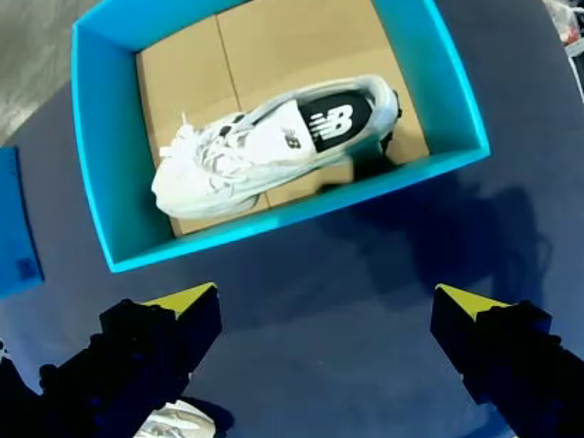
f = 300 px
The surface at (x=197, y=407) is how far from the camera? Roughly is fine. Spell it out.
Four hundred fifty-five millimetres.
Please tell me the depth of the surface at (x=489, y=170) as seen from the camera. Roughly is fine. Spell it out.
Three hundred twenty-six millimetres.
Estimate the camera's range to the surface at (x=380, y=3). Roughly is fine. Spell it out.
Two hundred eighty-three millimetres.
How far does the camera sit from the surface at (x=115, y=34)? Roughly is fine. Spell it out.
Two hundred ninety-three millimetres.
